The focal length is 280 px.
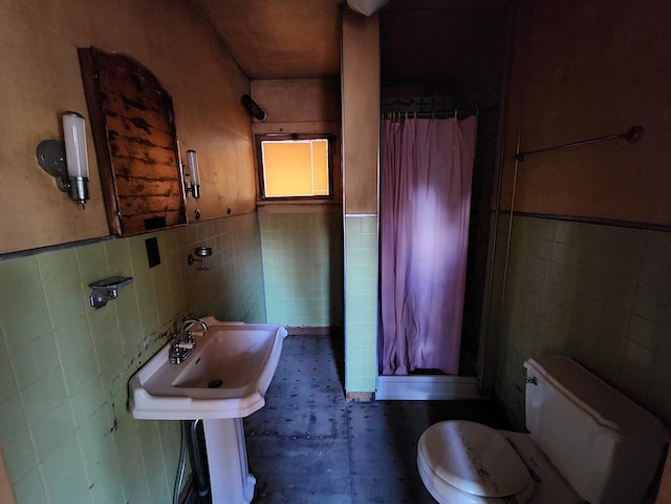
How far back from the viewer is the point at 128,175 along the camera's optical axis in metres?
1.04

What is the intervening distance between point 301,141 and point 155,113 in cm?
171

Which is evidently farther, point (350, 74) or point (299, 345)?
point (299, 345)

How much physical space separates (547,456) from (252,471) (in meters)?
1.47

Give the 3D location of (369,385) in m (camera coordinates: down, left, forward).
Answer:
(1.00, -0.26, 2.07)

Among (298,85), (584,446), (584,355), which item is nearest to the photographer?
(584,446)

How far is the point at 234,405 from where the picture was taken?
38.0 inches

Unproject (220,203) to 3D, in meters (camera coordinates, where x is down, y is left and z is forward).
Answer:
(-0.34, 0.80, 1.92)

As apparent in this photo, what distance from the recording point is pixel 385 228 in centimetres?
198

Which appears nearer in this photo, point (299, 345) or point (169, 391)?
point (169, 391)

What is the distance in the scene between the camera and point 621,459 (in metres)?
0.88

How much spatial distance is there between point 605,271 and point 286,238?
2.39m

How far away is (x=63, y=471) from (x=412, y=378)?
1907 millimetres

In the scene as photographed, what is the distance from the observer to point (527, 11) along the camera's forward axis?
5.13ft

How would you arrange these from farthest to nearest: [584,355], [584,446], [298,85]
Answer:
[298,85] > [584,355] > [584,446]

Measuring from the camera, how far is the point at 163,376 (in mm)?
1139

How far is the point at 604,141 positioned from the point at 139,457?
2.25m

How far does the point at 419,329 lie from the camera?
2152 millimetres

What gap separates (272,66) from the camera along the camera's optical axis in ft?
7.90

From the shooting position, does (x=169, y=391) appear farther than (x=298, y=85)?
No

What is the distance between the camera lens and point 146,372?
3.60 feet

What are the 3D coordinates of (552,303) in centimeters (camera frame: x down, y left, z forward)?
(27, -111, 142)

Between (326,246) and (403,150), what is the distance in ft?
4.28
